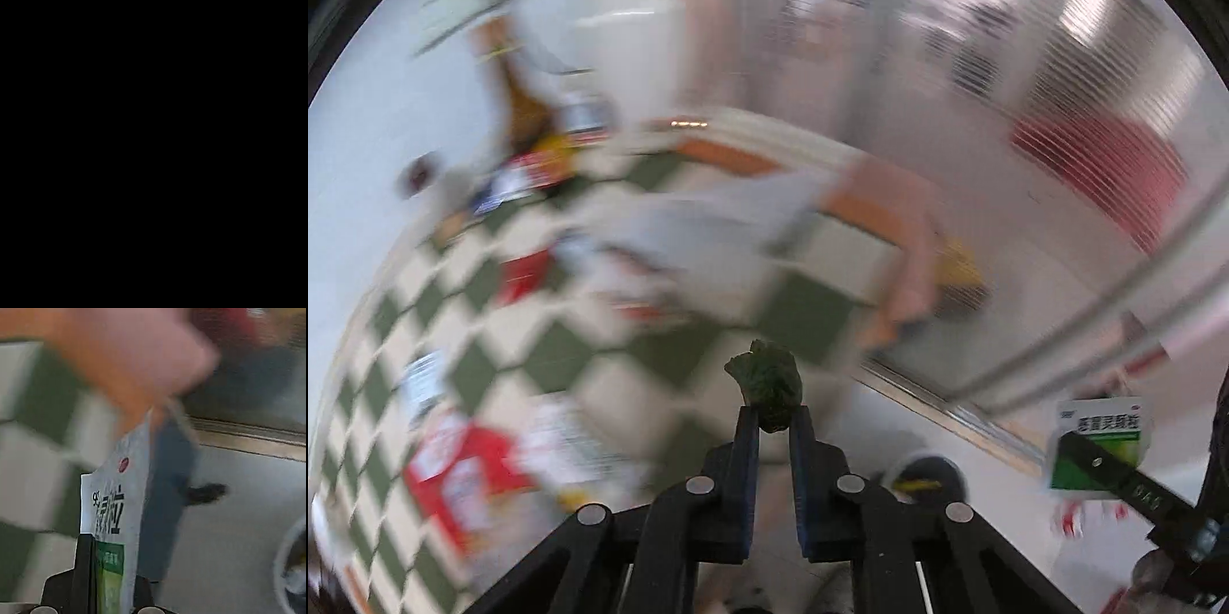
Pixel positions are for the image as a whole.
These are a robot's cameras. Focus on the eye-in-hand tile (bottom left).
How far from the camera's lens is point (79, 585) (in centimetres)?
9.0

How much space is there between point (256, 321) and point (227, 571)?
24.54 inches

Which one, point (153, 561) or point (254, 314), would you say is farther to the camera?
point (153, 561)

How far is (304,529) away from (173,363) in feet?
1.505

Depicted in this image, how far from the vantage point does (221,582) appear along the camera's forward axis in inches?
34.81

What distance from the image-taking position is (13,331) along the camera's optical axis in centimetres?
28.6

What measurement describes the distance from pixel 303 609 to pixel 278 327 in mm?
541

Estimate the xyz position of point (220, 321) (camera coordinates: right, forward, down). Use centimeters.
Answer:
(12.1, 56.3, -23.2)

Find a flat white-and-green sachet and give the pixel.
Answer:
[117,512]

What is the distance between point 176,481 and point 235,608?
1.259 ft

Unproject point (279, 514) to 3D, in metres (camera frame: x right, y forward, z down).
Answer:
(0.339, 0.897, 0.141)

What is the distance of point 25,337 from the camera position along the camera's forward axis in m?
0.280

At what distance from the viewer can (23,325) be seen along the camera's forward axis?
285 mm

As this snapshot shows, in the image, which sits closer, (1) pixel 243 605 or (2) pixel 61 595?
(2) pixel 61 595

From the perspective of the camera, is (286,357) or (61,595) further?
(286,357)

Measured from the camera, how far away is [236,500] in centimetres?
93.4

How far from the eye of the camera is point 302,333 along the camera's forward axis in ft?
1.709

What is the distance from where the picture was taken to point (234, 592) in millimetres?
869
